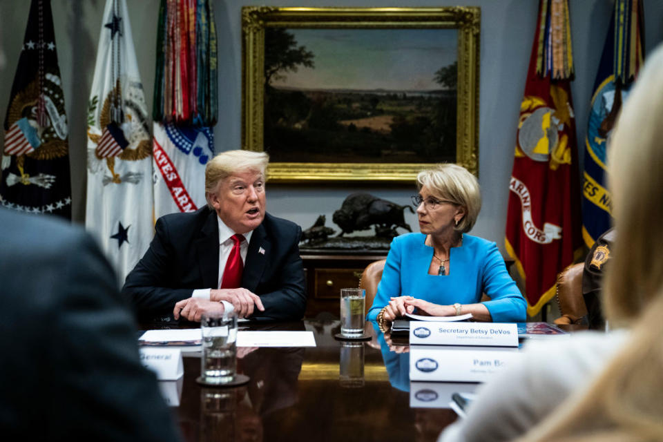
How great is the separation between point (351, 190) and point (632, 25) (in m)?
2.38

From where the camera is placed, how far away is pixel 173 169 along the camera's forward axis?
469 cm

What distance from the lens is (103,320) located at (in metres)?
0.59

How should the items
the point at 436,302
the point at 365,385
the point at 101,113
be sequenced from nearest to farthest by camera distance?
the point at 365,385 < the point at 436,302 < the point at 101,113

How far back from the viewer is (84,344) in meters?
0.57

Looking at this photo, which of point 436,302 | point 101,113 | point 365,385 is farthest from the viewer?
point 101,113

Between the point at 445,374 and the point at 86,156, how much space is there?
14.0 feet

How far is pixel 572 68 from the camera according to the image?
4.66 metres

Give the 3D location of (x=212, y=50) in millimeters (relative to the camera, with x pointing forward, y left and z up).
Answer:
(4637, 878, 1260)

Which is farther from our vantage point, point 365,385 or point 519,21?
point 519,21

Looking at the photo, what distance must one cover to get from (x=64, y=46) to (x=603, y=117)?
4.21 m

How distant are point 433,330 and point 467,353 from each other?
393 millimetres

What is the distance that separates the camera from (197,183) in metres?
4.73

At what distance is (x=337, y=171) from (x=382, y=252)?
0.90 meters

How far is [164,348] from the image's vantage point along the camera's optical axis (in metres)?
1.69

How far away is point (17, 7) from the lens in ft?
16.5

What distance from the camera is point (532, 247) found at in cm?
473

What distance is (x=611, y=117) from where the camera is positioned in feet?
15.0

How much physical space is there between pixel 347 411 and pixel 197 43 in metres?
3.79

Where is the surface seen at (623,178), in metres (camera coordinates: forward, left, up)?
(0.69, -0.32, 0.05)

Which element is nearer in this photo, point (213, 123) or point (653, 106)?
point (653, 106)

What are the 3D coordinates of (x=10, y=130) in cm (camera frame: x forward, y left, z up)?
(449, 229, 64)
